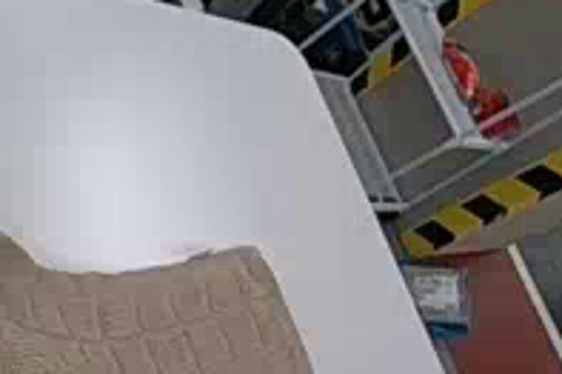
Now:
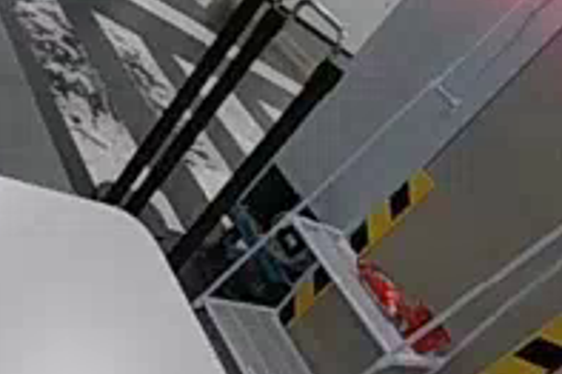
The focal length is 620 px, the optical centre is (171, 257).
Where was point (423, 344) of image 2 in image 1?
[493, 129]
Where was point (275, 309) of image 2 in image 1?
[347, 78]
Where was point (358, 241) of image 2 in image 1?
[446, 14]
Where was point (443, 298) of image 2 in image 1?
[522, 86]
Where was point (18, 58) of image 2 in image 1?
out of view
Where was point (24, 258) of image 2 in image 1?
[221, 91]
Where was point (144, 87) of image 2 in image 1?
out of view
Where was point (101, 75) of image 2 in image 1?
out of view
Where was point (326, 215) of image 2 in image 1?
out of view
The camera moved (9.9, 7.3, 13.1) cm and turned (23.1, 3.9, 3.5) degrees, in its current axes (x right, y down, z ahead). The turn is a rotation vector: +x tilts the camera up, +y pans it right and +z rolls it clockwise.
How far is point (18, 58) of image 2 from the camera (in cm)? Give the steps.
Same point in image 1: out of view, so can't triangulate
Depth by eye ≈ 276.9 cm
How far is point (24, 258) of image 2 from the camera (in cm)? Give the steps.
Same point in image 1: (221, 91)
Lens distortion: small
Without the rotation = (221, 91) rotated by (-23.1, -3.9, -3.5) degrees = (175, 344)
Shift in x = 175 − 24 = 151 px
Pixels from centre = 175 − 171 = 4 px
Depth = (focal length × move right − pixels from centre × move ahead) ÷ shift = (620 × 9.9 − 4 × 13.1) ÷ 151 = (6138 − 52.4) ÷ 151 = 6085.6 ÷ 151 = 40.3 cm
